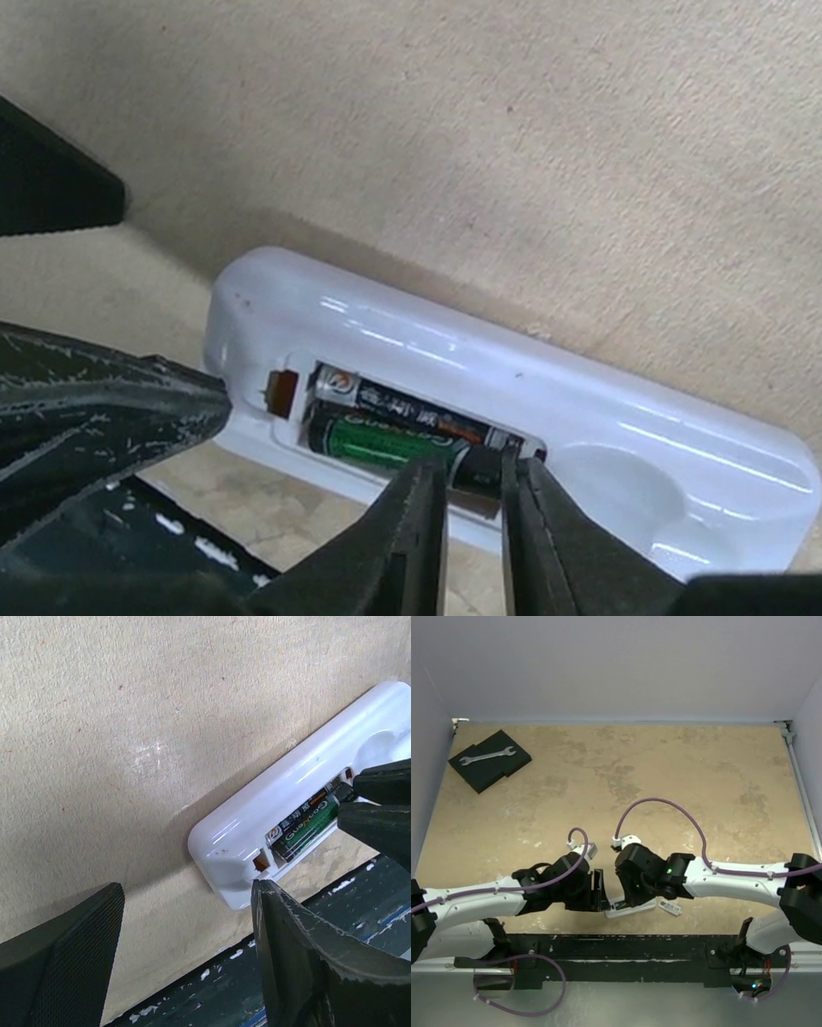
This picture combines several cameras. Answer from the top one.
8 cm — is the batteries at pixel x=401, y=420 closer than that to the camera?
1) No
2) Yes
1)
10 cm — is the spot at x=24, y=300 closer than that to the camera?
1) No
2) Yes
1)
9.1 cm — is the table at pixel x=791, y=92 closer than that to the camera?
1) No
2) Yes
1)
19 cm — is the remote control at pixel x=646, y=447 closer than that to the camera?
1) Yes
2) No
1)
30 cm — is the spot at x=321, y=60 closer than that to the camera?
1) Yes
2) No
1)
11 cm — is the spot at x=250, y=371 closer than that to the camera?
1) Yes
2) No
2)
